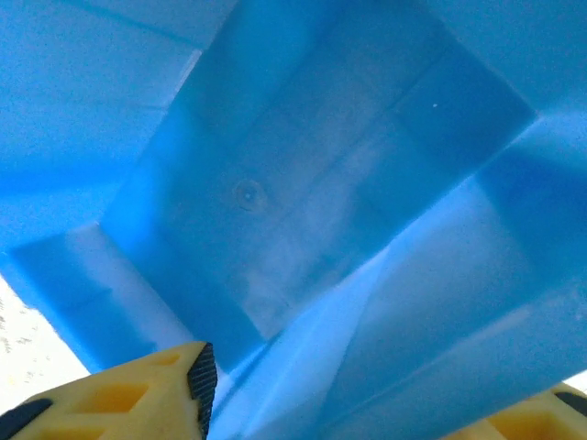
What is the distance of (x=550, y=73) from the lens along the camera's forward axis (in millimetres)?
127

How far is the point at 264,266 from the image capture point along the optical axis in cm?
19.2

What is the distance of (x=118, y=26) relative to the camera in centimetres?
13.1

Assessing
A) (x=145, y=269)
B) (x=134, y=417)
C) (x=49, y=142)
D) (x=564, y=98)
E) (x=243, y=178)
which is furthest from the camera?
(x=145, y=269)

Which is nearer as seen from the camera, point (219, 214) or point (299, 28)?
point (299, 28)

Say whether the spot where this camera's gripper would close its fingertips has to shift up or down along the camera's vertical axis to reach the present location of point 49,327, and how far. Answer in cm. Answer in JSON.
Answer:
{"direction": "down", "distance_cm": 4.9}

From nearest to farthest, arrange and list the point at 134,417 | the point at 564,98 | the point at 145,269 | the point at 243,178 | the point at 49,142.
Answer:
the point at 134,417 < the point at 564,98 < the point at 49,142 < the point at 243,178 < the point at 145,269

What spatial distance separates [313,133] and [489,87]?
73mm

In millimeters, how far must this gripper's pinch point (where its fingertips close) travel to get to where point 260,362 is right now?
120

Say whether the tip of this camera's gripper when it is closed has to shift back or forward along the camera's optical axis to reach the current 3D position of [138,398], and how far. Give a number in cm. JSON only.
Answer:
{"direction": "back", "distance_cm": 2.3}

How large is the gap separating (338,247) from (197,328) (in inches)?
4.27

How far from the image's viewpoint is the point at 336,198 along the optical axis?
6.63 inches

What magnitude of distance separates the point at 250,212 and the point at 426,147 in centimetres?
9.1

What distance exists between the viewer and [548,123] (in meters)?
0.131

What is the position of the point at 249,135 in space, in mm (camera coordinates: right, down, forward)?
(-23, -42, 177)

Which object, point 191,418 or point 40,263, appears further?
point 40,263

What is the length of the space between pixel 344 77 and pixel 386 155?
0.125ft

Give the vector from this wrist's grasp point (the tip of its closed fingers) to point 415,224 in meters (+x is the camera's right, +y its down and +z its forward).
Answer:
(0.051, -0.034, 0.063)

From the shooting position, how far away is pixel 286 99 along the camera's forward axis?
16.6 cm

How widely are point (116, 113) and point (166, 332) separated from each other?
129 mm

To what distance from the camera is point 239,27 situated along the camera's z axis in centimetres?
16.6

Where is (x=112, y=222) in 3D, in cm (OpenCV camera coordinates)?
(-11.7, 0.2, 22.6)

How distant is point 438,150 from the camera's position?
5.79 inches

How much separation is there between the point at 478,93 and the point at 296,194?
0.088 m

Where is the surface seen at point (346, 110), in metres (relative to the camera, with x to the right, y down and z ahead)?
(0.022, -0.048, 0.157)

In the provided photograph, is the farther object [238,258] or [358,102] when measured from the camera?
[238,258]

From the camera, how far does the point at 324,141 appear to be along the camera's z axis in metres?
0.164
